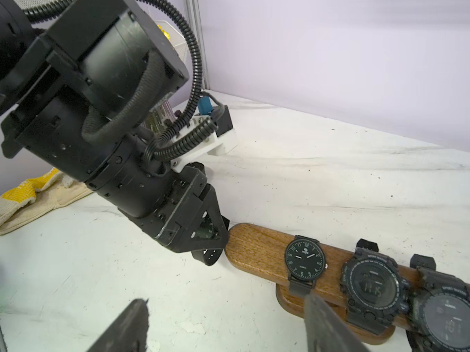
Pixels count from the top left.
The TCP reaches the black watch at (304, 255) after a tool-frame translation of 3 inches right, 3 inches down and 5 inches forward.
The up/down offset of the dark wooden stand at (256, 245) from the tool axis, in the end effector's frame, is 4 inches down.
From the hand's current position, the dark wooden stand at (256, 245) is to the right.
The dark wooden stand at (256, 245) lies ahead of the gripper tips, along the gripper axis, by 5 inches.
